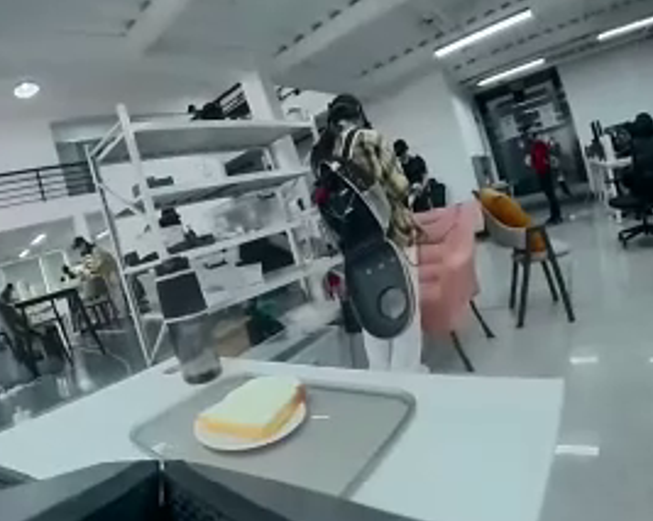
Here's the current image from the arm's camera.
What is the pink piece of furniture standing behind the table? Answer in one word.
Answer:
Chair
Checking: how far is pixel (x=69, y=424) from my camera right now?
Answer:
0.53 meters
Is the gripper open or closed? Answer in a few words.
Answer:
It can't be clearly told.
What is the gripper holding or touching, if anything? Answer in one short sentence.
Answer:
The gripper doesn't appear to be holding or touching anything.
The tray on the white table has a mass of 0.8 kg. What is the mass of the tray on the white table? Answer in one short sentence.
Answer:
The tray has a mass of 0.8 kg.
